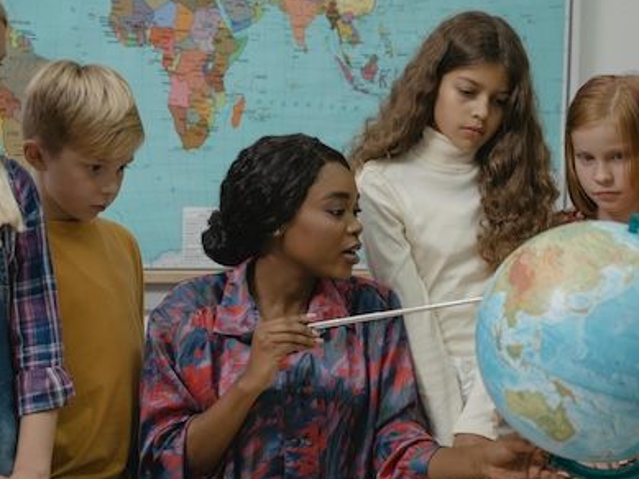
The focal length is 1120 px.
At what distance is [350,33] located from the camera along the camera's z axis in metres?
3.00

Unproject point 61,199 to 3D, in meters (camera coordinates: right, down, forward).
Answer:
(-0.45, -0.07, 1.97)

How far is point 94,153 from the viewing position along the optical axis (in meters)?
1.94

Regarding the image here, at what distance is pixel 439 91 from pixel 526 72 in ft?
0.58

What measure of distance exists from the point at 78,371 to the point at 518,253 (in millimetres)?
826

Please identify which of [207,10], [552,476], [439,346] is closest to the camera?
[552,476]

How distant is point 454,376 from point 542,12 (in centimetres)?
148

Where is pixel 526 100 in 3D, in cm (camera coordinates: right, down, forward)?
(41, -27, 221)

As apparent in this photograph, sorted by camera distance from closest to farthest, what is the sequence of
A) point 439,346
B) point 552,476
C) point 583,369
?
point 583,369 < point 552,476 < point 439,346

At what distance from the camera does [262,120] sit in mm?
2955

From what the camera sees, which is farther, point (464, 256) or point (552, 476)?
point (464, 256)

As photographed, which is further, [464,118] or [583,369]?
[464,118]

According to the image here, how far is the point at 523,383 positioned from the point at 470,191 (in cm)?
87

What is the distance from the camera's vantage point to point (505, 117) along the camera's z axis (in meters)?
2.22

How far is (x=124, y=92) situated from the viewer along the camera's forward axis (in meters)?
2.02

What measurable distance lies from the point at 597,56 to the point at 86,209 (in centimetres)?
178

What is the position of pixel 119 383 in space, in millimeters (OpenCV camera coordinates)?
(-341, 245, 1923)

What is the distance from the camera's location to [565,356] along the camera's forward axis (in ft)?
4.31

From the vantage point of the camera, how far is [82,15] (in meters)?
2.81

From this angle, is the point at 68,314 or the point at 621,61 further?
the point at 621,61

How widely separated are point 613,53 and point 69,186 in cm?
183

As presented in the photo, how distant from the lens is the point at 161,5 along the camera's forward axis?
9.37 ft

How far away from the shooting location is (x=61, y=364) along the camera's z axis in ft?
5.59
